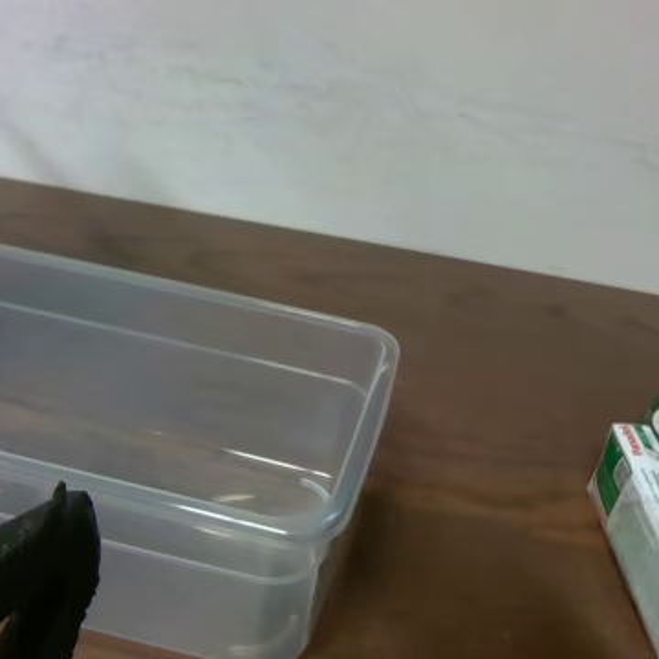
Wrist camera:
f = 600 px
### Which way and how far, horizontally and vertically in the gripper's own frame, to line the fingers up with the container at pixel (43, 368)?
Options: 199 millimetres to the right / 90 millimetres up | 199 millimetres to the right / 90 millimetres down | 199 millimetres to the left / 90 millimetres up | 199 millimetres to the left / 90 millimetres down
199 millimetres to the left / 90 millimetres down

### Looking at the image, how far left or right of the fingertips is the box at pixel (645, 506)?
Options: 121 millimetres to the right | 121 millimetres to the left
121 millimetres to the right

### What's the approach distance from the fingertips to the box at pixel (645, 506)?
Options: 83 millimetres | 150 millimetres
150 millimetres

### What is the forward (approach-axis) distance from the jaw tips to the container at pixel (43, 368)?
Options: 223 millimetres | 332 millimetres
223 millimetres

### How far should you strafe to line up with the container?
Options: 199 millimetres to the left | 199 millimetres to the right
199 millimetres to the left

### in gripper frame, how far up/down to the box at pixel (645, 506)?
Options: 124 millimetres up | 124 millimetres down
124 millimetres down

